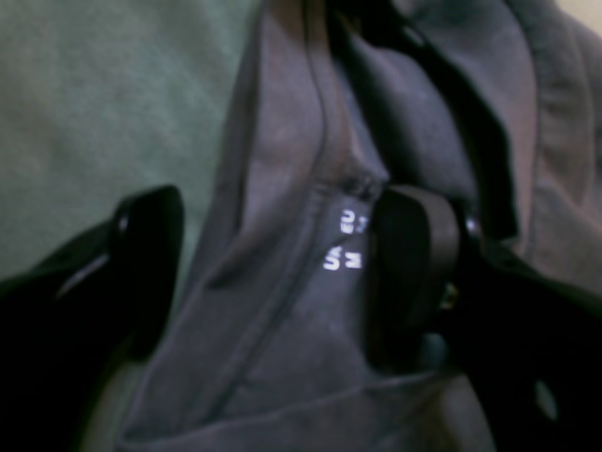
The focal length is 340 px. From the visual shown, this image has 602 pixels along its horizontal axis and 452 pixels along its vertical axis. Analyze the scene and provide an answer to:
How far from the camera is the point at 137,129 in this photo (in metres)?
0.109

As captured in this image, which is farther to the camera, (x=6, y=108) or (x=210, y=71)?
(x=210, y=71)

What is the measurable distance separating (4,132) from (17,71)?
1.9 cm

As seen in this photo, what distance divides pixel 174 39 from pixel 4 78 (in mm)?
51

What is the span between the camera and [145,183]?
0.110 meters

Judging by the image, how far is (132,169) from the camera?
0.356ft

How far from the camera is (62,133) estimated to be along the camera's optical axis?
100 millimetres

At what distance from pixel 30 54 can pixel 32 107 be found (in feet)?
0.051

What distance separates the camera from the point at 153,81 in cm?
11.1

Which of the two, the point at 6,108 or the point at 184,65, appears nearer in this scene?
the point at 6,108

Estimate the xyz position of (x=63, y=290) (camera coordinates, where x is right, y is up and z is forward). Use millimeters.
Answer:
(-44, -12, 60)

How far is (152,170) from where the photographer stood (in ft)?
0.364

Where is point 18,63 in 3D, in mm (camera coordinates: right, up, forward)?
(-83, 48, 95)

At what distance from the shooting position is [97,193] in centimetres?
10.4

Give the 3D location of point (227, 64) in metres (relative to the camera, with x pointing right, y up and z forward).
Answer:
(-0.025, 0.055, 0.115)

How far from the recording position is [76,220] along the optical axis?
0.101 metres

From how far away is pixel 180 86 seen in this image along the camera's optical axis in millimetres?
115

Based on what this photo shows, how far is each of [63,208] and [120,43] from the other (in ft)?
0.183

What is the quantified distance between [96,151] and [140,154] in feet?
0.043

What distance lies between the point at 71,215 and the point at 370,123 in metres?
0.103
